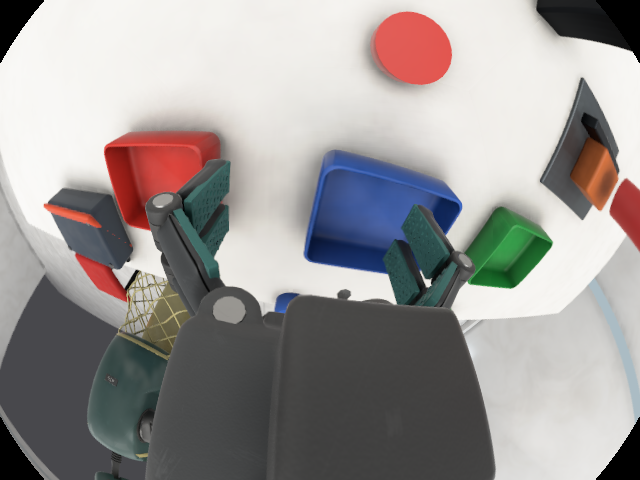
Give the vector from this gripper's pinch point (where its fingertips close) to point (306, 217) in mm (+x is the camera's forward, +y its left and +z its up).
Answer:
(62, 11, 5)

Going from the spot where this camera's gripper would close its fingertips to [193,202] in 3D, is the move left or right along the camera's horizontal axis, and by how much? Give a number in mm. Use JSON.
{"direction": "left", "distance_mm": 50}

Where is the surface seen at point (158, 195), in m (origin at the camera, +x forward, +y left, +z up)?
(0.072, 0.066, 0.018)

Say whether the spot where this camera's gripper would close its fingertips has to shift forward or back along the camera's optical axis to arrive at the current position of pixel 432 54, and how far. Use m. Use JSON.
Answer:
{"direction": "back", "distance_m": 0.052}

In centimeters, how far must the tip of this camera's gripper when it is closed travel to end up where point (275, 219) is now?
7.6

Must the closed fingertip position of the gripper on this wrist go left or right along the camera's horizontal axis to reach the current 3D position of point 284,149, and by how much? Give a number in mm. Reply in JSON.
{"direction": "left", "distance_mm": 25}

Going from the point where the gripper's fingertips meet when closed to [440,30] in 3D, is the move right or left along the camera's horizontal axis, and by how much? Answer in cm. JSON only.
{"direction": "right", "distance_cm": 7.1}

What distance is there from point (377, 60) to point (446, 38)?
4.7 centimetres

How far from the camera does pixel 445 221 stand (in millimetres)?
160

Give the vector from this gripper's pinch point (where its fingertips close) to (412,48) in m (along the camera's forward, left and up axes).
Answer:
(-0.052, -0.054, 0.093)

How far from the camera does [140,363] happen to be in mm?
509

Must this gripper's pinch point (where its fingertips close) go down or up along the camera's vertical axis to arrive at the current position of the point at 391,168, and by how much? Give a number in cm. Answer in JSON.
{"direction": "up", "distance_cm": 3.6}

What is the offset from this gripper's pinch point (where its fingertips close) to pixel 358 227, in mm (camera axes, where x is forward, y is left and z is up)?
(64, -37, -4)

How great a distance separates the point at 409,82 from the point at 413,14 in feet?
0.15

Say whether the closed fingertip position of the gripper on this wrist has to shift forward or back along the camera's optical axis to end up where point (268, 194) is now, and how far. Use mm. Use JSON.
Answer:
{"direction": "forward", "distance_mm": 47}

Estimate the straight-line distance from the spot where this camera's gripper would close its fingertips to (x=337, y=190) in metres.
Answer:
0.05

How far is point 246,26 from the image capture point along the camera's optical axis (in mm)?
91

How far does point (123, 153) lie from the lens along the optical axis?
0.14 meters

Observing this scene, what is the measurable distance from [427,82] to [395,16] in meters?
0.04

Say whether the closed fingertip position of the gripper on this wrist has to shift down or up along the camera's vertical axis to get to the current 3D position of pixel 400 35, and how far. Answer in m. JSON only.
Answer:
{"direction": "up", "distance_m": 0.099}
